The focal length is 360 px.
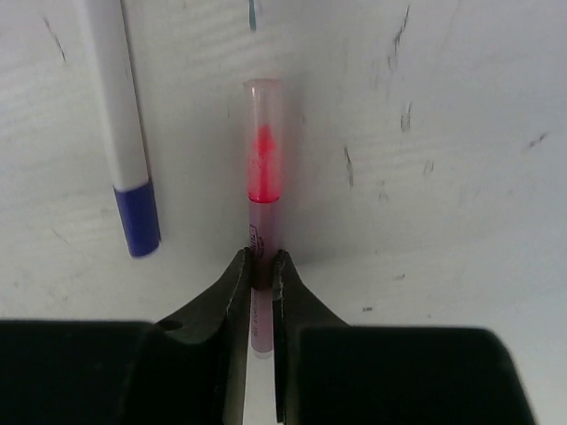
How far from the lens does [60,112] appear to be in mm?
125

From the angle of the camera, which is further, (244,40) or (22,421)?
(244,40)

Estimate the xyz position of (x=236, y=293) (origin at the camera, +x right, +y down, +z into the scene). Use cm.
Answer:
(-1.3, 2.3, 10.2)

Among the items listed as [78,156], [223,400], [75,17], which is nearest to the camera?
[223,400]

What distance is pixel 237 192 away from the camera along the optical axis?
0.450ft

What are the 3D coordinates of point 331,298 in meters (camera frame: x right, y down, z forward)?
(0.021, 0.038, 0.161)

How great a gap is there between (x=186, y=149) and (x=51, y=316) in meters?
0.116

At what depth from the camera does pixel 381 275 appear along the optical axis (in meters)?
0.153

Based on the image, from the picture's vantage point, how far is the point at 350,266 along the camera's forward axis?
15.2 centimetres

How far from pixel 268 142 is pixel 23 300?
14.4 centimetres

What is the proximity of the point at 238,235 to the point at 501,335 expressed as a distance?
0.430 ft

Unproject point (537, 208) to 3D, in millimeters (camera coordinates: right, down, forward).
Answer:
(96, -1, 136)

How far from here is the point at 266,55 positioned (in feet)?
0.375

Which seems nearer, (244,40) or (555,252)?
(244,40)

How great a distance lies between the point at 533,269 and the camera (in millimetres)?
149

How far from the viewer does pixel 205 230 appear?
0.479ft

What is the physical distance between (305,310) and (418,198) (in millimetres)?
72

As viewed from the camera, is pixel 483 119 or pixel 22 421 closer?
pixel 22 421

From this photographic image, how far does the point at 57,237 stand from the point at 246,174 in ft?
0.285

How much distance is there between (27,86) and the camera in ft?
0.397

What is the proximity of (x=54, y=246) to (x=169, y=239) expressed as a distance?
0.051m

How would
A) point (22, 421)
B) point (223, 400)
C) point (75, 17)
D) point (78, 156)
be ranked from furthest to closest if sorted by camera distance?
point (78, 156)
point (75, 17)
point (223, 400)
point (22, 421)

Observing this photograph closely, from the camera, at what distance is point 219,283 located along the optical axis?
10.8 centimetres
